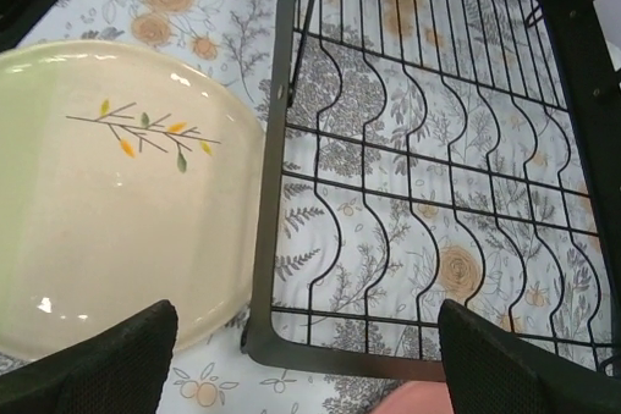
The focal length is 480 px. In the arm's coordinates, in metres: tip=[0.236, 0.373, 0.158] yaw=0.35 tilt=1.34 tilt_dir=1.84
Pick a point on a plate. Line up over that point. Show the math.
Plate: pixel (91, 167)
Going straight down, the gripper lands at: (221, 386)
Offset right in the picture ≈ -0.090 m
Offset up in the picture ≈ 0.118 m
Picture right, in the arm's axes = (cos(yaw), sin(yaw)) = (cos(0.35), sin(0.35)) = (0.939, 0.343)
Picture up, in the arm's axes = (-sin(yaw), cos(yaw)) = (-0.343, 0.939)
Move = offset right * picture right + offset up * picture up = -0.090 * (0.939, 0.343) + 0.118 * (-0.343, 0.939) = (-0.125, 0.080) m
Target = tip + move = (0.236, 0.373) + (-0.125, 0.080) = (0.111, 0.453) m
Distance to move = sqrt((-0.125)^2 + 0.080^2) = 0.148 m
Lined up to begin with (within 0.02 m)? 0.148 >= 0.02, so no
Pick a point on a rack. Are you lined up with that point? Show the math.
Rack: pixel (454, 137)
Going straight down, the gripper lands at: (221, 386)
Offset right in the picture ≈ 0.175 m
Offset up in the picture ≈ 0.213 m
Picture right, in the arm's axes = (cos(yaw), sin(yaw)) = (cos(0.35), sin(0.35)) = (0.939, 0.343)
Picture up, in the arm's axes = (-sin(yaw), cos(yaw)) = (-0.343, 0.939)
Move = offset right * picture right + offset up * picture up = 0.175 * (0.939, 0.343) + 0.213 * (-0.343, 0.939) = (0.091, 0.260) m
Target = tip + move = (0.236, 0.373) + (0.091, 0.260) = (0.327, 0.633) m
Distance to move = sqrt(0.091^2 + 0.260^2) = 0.275 m
Lined up (within 0.02 m)? 0.275 >= 0.02, so no
